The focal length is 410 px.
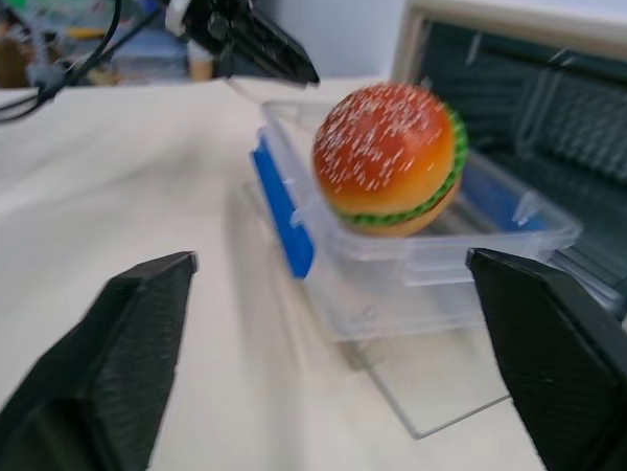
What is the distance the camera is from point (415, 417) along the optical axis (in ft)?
0.701

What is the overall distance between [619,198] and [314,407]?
0.371 metres

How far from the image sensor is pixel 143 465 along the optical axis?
0.225 ft

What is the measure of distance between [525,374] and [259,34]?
0.939 ft

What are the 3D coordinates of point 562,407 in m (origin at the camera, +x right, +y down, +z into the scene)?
(0.040, 0.028, 0.066)

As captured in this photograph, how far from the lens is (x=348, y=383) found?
0.231 meters

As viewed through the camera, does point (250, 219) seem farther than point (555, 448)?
Yes

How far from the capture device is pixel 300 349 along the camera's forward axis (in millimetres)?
250

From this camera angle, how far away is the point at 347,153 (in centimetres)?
22.4

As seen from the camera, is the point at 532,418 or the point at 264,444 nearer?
the point at 532,418

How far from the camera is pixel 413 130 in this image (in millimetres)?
214

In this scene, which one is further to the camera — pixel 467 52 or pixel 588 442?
pixel 467 52

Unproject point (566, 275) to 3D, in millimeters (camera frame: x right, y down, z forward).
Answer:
(45, 7, 73)

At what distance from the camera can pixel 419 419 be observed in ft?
0.699

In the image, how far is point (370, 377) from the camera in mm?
235

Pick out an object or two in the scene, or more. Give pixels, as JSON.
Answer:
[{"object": "container", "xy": [403, 252]}]

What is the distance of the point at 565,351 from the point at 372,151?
0.165m
